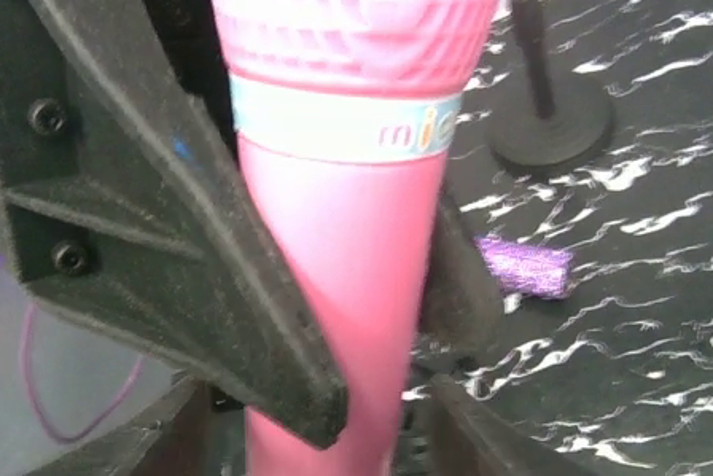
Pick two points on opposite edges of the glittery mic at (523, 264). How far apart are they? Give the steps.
Physical size ≈ 3.6 cm
Opposite edges: (518, 291), (527, 246)
Size in pixels = √((527 − 518)² + (291 − 246)²) = 46 px
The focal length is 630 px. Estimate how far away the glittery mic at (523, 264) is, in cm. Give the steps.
Depth = focal length × physical size / size in pixels = 630 × 3.6 / 46 = 49.3 cm
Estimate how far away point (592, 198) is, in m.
0.515
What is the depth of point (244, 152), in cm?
9.8
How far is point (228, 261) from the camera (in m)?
0.096
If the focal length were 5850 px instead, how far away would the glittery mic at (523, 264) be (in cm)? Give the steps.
Depth = focal length × physical size / size in pixels = 5850 × 3.6 / 46 = 457.8 cm
